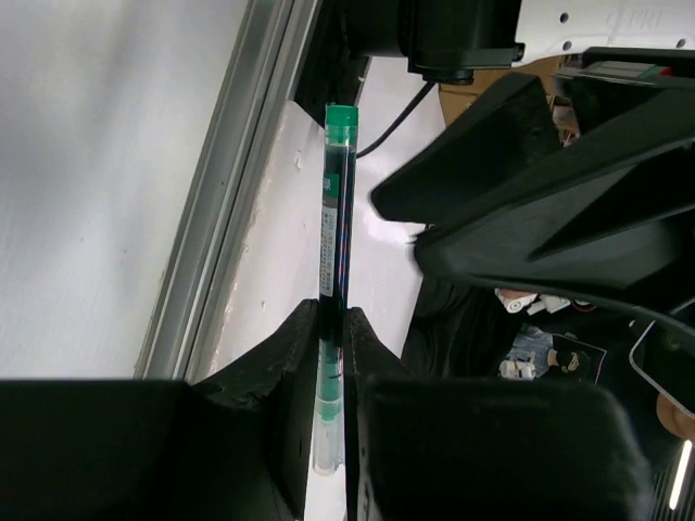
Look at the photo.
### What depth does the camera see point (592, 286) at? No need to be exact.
13 cm from the camera.

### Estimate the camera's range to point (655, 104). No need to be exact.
10 cm from the camera.

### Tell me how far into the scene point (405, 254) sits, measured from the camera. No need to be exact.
Roughly 75 cm from the viewpoint.

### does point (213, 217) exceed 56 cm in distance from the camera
No.

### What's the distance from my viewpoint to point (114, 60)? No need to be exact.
That's 22 cm.

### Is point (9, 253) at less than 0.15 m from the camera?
No.

